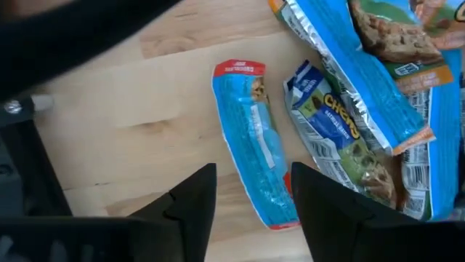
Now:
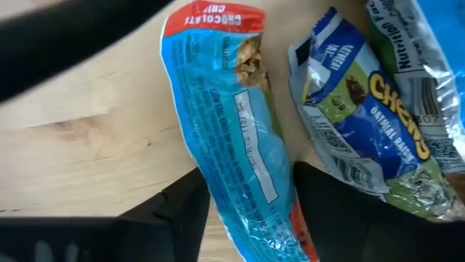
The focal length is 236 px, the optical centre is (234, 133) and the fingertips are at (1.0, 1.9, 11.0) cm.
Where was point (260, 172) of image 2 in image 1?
[264, 149]
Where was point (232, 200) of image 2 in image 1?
[249, 166]
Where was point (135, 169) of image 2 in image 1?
[190, 153]
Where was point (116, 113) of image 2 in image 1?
[182, 118]
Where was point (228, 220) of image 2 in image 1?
[246, 180]
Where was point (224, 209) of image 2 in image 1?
[244, 173]
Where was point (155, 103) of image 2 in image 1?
[206, 113]
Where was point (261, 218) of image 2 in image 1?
[266, 177]
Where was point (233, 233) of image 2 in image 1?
[249, 190]
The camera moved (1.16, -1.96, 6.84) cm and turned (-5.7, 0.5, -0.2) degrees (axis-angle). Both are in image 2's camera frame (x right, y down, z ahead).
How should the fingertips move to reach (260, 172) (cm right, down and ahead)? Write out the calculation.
Same point in image 1: (264, 149)
Lens distortion: small
Corrected for the turn = (264, 149) rotated by (5.7, -0.5, 0.2) degrees = (262, 126)
Parallax in y = 126 − 172 = -46 px
Pixels from centre = 126 − 133 = -7 px
Depth = (focal length × move down − pixels from centre × move ahead) / parallax = (236 × (-1.96) − (-7) × 6.84) / (-46) = (-462.56 − (-47.88)) / (-46) = -414.68 / (-46) = 9.0 cm
Right of the camera = (x − centre x) × depth / focal length = (260 − 234) × 9.0 / 236 = 1.0 cm
Down from the camera = (y − centre y) × depth / focal length = (172 − 133) × 9.0 / 236 = 1.5 cm
Offset = (right, down, depth) − fingertips = (1.0, 1.5, 9.0) − (1.0, 1.9, 11.0) = (0.0, -0.4, -2.0) cm
Would closing now pinch that exact spot? maybe
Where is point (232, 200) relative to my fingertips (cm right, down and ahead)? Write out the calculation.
Same point in image 1: (249, 166)
Lens distortion: small
Corrected for the turn = (249, 166) rotated by (5.7, -0.5, 0.2) degrees = (247, 142)
Parallax in y = 142 − 200 = -58 px
Pixels from centre = 142 − 133 = 9 px
Depth = (focal length × move down − pixels from centre × move ahead) / parallax = (236 × (-1.96) − 9 × 6.84) / (-58) = (-462.56 − 61.56) / (-58) = -524.12 / (-58) = 9.0 cm
Right of the camera = (x − centre x) × depth / focal length = (232 − 234) × 9.0 / 236 = -0.1 cm
Down from the camera = (y − centre y) × depth / focal length = (200 − 133) × 9.0 / 236 = 2.6 cm
Offset = (right, down, depth) − fingertips = (-0.1, 2.6, 9.0) − (1.0, 1.9, 11.0) = (-1.1, 0.7, -2.0) cm
Would closing now pinch that exact spot? yes
